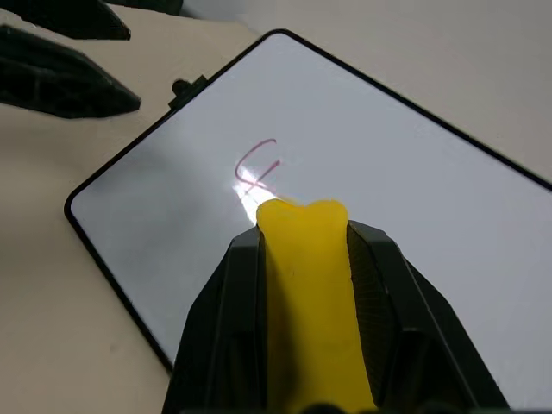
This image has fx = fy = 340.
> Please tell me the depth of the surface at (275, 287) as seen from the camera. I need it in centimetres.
It's roughly 9.1 centimetres from the lens.
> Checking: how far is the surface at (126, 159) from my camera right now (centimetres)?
Roughly 22.6 centimetres.
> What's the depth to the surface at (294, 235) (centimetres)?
I'd say 9.9 centimetres.
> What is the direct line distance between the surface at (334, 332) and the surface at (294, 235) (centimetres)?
Looks like 2.9 centimetres.
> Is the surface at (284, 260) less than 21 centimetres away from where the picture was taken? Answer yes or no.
Yes
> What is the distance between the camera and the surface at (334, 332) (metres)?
The depth is 0.085 metres.
